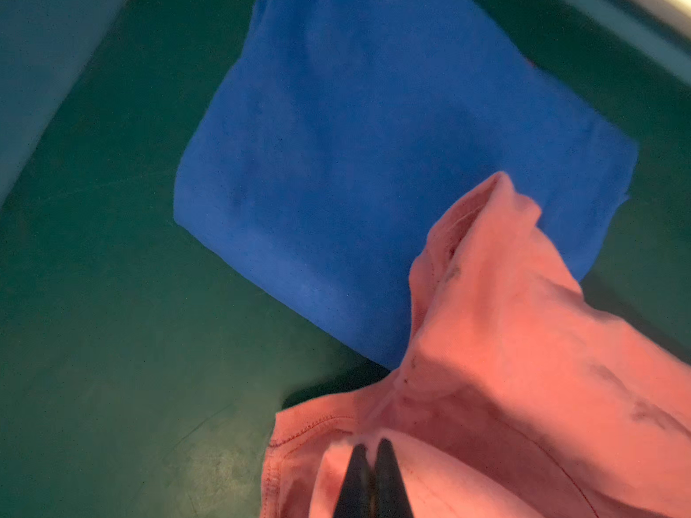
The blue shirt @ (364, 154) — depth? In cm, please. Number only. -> 18.5
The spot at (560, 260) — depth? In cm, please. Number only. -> 15.5
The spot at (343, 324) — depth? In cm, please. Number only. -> 18.5
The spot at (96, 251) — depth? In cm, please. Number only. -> 23.1
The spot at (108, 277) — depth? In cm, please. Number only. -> 23.0
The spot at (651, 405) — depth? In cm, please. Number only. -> 16.8
